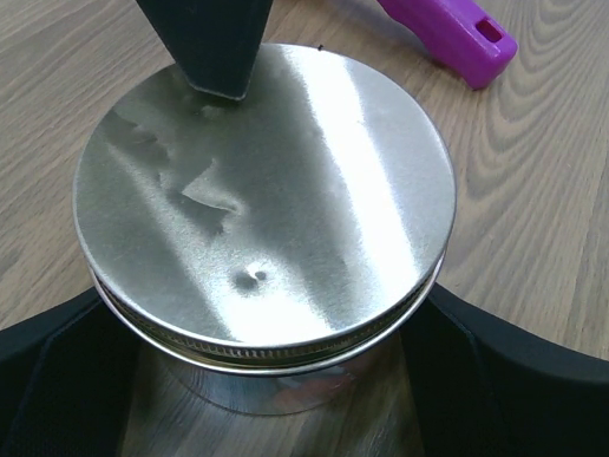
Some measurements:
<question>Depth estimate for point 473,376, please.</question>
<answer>8.6 cm.</answer>
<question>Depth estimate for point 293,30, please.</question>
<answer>23.2 cm.</answer>
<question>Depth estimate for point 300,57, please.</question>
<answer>11.6 cm.</answer>
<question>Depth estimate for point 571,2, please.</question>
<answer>26.4 cm.</answer>
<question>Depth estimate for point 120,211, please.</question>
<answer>9.1 cm.</answer>
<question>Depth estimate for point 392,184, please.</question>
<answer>9.7 cm.</answer>
